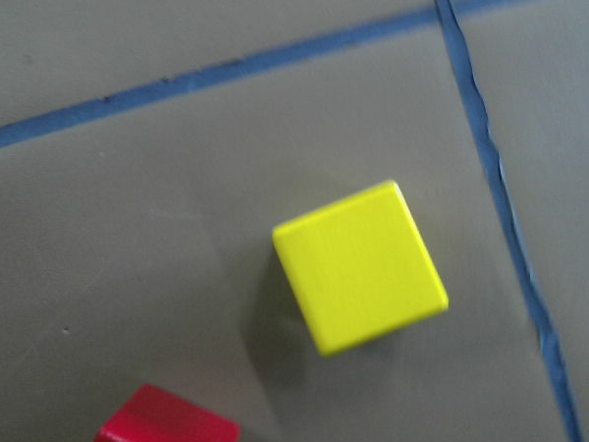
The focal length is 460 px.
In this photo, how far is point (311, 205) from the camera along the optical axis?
21.1 centimetres

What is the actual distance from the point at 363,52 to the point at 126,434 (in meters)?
0.188

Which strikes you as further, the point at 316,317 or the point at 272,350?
the point at 272,350

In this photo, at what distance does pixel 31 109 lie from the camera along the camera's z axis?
214mm

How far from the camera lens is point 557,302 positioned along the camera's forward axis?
20.8cm

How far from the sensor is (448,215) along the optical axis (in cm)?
21.0

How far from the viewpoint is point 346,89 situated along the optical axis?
212 millimetres

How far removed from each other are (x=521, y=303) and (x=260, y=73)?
16.0 cm

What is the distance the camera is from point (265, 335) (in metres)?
0.209

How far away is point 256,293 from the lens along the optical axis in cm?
21.0

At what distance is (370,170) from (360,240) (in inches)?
2.35

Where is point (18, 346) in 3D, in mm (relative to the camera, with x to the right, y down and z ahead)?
(-129, 58, 211)

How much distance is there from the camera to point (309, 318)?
0.160 m

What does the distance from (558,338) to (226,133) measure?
7.03 inches

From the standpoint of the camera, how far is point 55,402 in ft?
0.688

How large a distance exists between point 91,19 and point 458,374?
0.237m

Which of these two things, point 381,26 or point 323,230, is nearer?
point 323,230

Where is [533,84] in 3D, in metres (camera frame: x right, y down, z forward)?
(0.110, -0.063, 0.211)

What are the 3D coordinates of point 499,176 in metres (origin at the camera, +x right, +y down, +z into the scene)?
(0.094, -0.020, 0.210)

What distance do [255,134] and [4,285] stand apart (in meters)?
0.137

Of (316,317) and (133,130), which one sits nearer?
(316,317)
